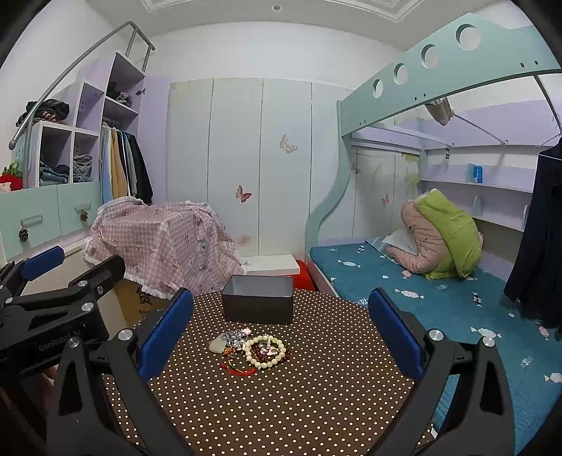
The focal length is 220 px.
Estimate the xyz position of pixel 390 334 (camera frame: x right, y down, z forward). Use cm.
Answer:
(5.1, 4.9, 8.3)

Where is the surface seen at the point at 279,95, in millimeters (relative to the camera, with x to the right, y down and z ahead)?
(-12, -1060, 1496)

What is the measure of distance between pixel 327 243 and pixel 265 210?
22.90 inches

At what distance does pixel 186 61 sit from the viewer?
4.243 ft

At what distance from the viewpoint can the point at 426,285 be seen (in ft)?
3.400

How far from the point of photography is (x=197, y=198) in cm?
158.0

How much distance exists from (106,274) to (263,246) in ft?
5.373

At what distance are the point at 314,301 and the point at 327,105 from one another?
5.322 feet

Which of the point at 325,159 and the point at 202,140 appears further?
the point at 325,159

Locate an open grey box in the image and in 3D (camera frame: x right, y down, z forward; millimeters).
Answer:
[258, 303], at (-43, 147, 404)

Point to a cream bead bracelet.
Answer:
(265, 351)

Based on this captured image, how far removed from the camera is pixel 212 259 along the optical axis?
131.8cm

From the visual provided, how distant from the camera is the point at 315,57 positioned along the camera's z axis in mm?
1451

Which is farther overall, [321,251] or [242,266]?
[321,251]

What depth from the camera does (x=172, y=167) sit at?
1494 mm

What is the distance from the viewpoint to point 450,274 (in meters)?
1.058

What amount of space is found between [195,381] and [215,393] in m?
0.040

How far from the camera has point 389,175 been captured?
1.733 m
